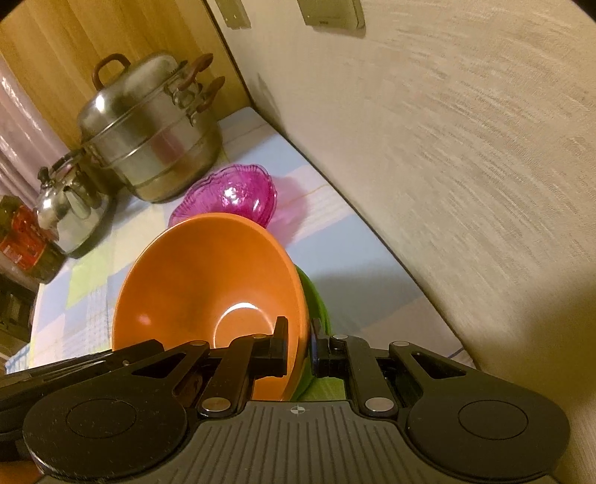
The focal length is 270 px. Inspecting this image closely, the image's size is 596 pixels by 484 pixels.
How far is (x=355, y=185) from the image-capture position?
354mm

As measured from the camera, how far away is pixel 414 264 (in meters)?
0.296

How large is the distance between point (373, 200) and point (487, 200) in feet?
0.612

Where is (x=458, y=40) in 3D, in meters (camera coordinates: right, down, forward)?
(0.080, -0.104, 0.088)

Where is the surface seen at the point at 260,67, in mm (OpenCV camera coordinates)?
(-64, -357, 449)

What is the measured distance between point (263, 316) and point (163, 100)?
44.9 centimetres

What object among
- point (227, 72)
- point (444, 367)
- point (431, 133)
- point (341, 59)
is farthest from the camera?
point (227, 72)

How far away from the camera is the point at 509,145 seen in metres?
0.100

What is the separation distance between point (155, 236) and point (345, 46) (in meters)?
0.487

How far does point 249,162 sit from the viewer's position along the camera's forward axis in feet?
1.776

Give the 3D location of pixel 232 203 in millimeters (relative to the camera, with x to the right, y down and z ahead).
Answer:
(-100, -82, 441)

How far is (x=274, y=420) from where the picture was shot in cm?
5.2

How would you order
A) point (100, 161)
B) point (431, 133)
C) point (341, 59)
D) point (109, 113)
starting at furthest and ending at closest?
1. point (100, 161)
2. point (109, 113)
3. point (341, 59)
4. point (431, 133)

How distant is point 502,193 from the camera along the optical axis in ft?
0.402

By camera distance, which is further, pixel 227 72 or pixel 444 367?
pixel 227 72

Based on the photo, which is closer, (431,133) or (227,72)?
(431,133)

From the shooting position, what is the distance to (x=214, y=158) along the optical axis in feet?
1.884

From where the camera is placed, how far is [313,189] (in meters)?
0.441

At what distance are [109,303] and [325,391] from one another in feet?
1.486

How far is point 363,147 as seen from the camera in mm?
267

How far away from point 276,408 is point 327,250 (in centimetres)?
32.0

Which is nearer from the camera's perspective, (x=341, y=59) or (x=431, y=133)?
(x=431, y=133)

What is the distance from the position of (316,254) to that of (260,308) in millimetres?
188
